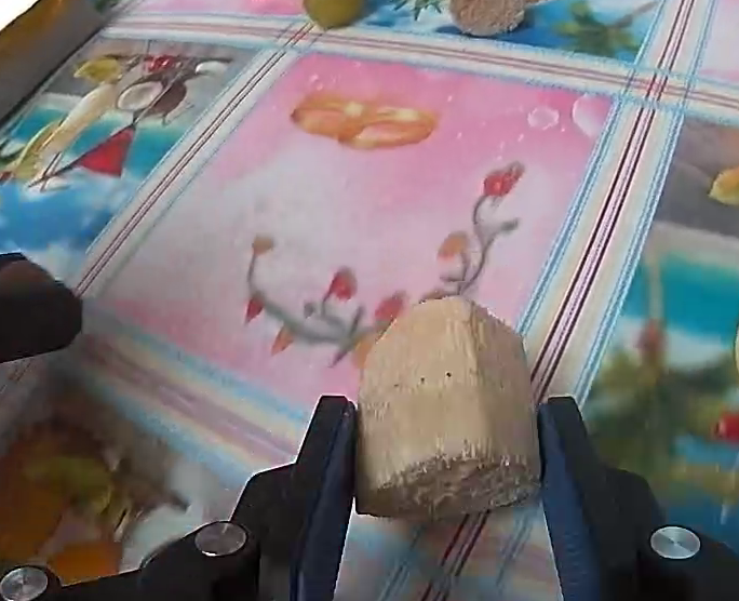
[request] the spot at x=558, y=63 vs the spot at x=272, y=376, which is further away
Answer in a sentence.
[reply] It would be the spot at x=558, y=63.
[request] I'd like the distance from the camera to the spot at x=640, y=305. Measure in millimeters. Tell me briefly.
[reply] Somewhere near 151 mm.
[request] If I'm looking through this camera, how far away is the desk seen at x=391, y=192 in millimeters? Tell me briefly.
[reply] About 193 mm.
